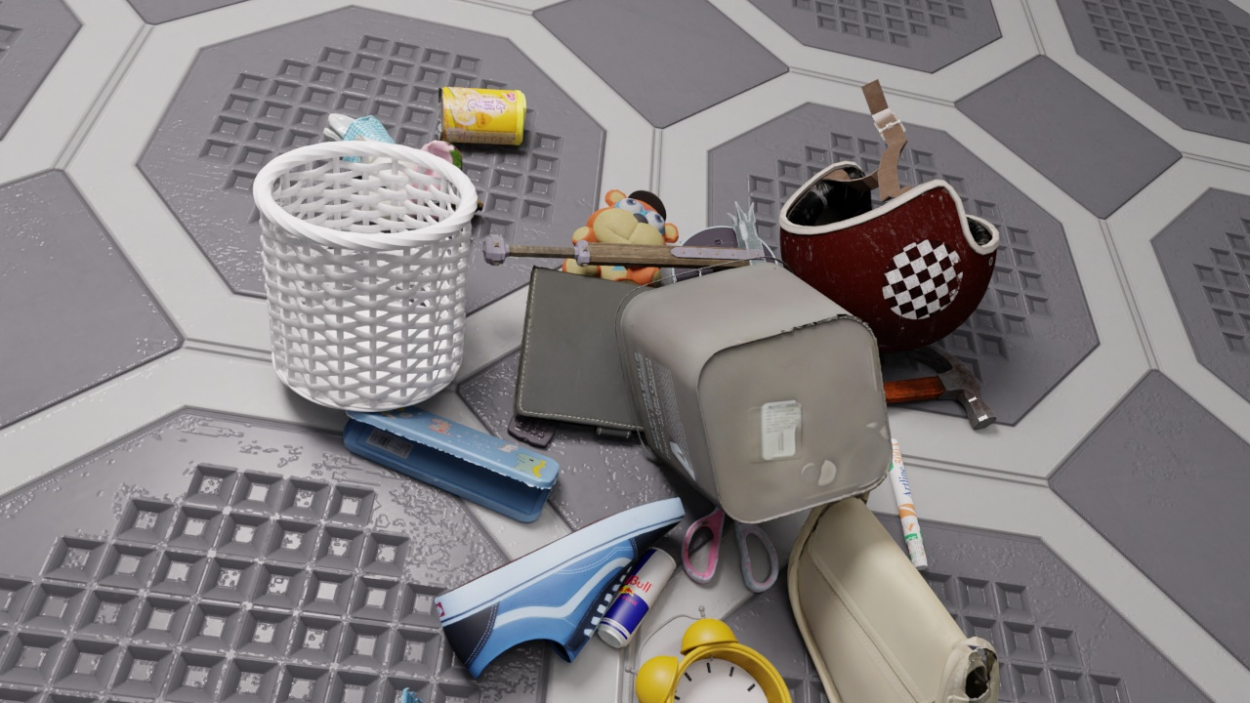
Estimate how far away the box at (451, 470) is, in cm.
85.4
